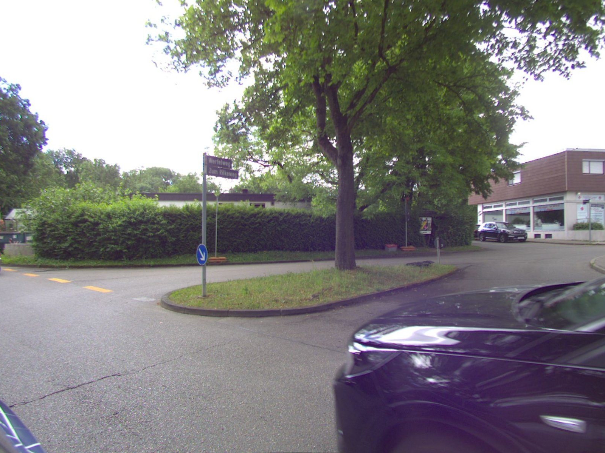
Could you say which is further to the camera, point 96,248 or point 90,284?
point 96,248

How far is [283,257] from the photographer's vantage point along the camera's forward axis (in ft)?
63.1

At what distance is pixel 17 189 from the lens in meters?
36.1

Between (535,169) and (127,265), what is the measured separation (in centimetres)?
3338

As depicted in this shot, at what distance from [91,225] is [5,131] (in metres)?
27.9

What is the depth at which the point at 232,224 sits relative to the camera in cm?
1857

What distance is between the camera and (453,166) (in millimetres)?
22922

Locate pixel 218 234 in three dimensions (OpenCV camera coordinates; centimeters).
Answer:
(-413, 39, 1840)

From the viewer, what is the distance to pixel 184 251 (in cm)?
1810

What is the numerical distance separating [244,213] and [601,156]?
2946cm

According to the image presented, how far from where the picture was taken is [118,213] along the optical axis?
56.1ft

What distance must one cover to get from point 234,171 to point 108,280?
6.67 m

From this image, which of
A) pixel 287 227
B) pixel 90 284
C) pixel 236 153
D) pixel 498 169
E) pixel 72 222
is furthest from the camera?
pixel 236 153

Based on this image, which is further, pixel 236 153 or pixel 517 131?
pixel 236 153

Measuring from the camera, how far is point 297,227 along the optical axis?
65.9 feet

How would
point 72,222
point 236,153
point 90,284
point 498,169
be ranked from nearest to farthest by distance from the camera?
point 90,284 < point 72,222 < point 498,169 < point 236,153

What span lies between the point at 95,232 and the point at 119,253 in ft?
4.42

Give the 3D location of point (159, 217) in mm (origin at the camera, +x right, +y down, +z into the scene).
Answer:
(-6616, -391, 17297)

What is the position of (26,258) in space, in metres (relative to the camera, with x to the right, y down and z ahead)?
(-13.02, 1.49, 17.73)

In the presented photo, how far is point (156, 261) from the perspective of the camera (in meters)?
17.2

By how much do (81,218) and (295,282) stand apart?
1288 cm

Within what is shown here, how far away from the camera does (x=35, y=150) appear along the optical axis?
39447mm

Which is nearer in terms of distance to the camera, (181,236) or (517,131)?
(517,131)
